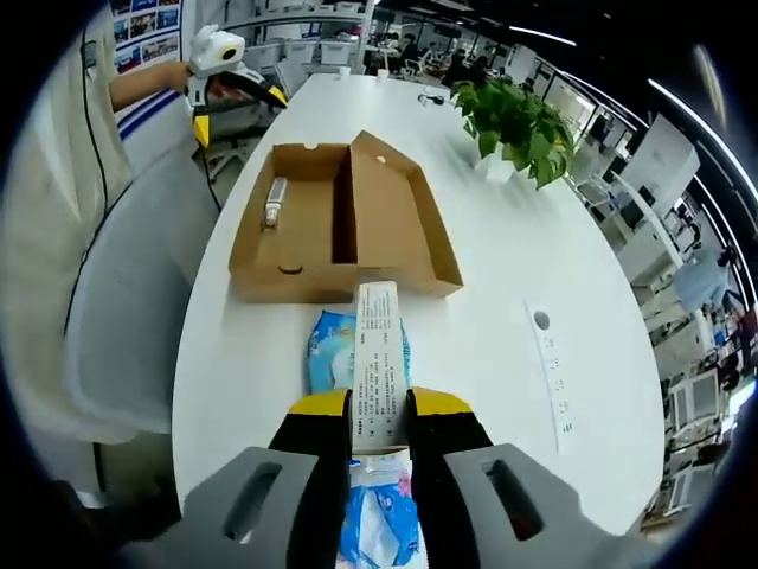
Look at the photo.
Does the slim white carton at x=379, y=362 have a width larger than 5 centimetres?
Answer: Nope
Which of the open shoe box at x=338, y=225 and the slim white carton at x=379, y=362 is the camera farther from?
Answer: The open shoe box
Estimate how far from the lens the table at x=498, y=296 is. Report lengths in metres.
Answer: 0.399 metres
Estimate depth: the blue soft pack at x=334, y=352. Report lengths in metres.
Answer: 0.267 metres
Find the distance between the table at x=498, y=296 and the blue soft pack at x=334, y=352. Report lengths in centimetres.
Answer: 29.2 centimetres
